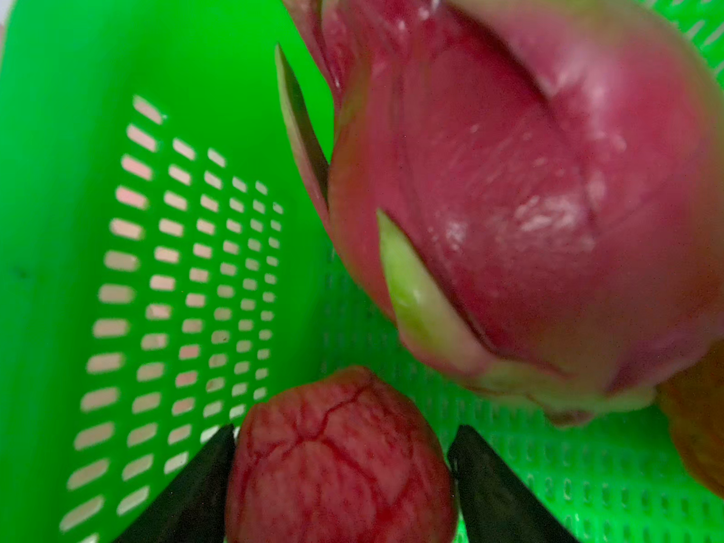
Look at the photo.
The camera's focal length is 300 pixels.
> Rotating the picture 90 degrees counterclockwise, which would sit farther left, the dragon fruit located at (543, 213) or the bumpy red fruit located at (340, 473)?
The dragon fruit
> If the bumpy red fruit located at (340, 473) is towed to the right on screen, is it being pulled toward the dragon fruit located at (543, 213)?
Yes
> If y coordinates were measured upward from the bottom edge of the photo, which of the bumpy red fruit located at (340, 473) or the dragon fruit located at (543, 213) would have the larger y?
The dragon fruit
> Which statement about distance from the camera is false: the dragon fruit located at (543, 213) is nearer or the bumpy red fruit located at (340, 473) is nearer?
The bumpy red fruit is nearer
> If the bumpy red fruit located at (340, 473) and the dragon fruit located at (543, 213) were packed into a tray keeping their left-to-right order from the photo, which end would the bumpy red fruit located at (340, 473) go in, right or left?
Left
